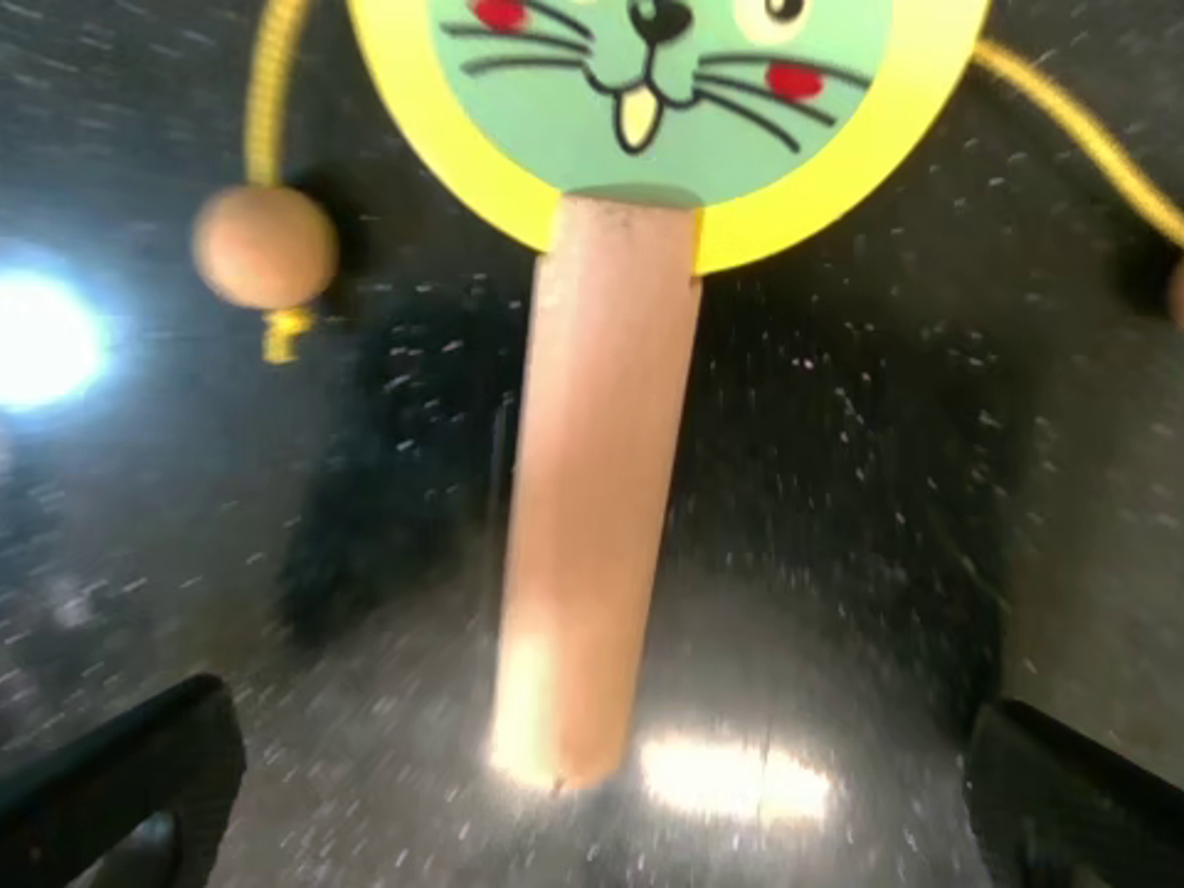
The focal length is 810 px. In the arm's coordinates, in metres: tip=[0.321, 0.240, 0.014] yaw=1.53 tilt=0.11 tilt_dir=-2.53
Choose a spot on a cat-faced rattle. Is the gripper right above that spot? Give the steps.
Cat-faced rattle: at (657, 134)
Spot straight below the gripper: (614, 699)
Error right in the image: about 0.002 m
Error up in the image: about 0.065 m
Image right, in the arm's axes = (cos(yaw), sin(yaw)) = (cos(1.53), sin(1.53)) = (0.041, 0.999)
Image up, in the arm's axes = (-sin(yaw), cos(yaw)) = (-0.999, 0.041)
Move = error right * image right + error up * image up = 0.002 * (0.041, 0.999) + 0.065 * (-0.999, 0.041) = (-0.065, 0.005) m
New position = tip + move = (0.321, 0.240) + (-0.065, 0.005) = (0.256, 0.245) m
Distance to move = sqrt((-0.065)^2 + 0.005^2) = 0.065 m
Lined up (within 0.02 m)? 0.065 >= 0.02, so no
